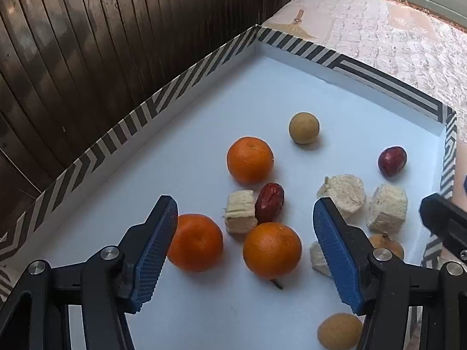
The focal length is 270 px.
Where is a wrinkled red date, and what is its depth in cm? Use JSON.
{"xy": [270, 200], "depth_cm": 16.0}
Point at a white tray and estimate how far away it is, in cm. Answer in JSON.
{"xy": [222, 342], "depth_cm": 11.8}
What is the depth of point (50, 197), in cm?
14.2
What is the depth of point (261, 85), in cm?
25.6
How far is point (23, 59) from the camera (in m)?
0.172
